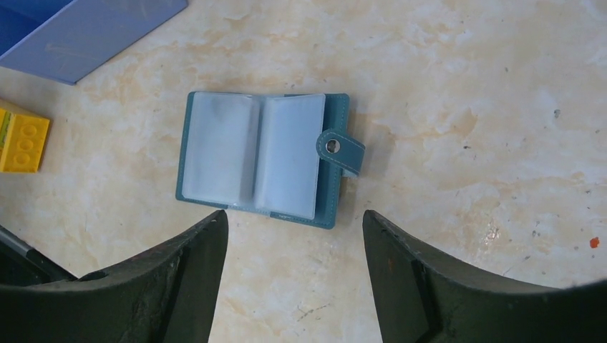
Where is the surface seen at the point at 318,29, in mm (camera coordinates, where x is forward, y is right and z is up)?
(261, 12, 122)

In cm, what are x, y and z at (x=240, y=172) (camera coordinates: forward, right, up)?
(26.1, -5.3, 0.1)

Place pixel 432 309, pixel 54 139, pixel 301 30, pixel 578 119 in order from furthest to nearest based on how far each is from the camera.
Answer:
1. pixel 54 139
2. pixel 301 30
3. pixel 578 119
4. pixel 432 309

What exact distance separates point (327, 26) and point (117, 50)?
0.22m

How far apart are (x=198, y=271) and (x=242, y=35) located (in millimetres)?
241

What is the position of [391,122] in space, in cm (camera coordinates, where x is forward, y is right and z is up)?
(24.1, 6.9, 4.0)

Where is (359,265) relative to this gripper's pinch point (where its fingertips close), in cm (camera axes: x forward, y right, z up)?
(9.5, 4.8, -5.2)

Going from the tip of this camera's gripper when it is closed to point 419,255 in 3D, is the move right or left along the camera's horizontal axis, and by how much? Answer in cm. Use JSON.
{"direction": "right", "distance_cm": 3.8}

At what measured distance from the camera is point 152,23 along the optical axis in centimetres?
30.5

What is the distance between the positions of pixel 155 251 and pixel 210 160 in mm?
183

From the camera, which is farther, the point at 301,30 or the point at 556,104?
the point at 301,30

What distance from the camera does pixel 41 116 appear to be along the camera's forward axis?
35.6 cm

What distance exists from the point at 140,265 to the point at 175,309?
0.02 metres

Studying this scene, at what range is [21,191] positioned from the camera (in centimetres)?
36.2

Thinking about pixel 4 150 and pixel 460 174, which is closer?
pixel 460 174

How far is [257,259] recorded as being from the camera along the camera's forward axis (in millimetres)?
270

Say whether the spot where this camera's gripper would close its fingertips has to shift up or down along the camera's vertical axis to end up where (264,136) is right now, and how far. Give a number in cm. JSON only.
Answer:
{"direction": "up", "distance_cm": 5.1}

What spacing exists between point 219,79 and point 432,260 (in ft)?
0.84

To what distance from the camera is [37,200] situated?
1.159ft

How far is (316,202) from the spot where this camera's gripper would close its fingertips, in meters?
0.09

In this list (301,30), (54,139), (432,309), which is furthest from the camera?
(54,139)

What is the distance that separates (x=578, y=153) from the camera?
0.20m

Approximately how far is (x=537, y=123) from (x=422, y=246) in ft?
0.58

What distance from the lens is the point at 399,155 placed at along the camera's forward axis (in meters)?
0.24

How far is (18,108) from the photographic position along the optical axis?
348mm

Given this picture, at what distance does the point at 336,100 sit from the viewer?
0.763 ft
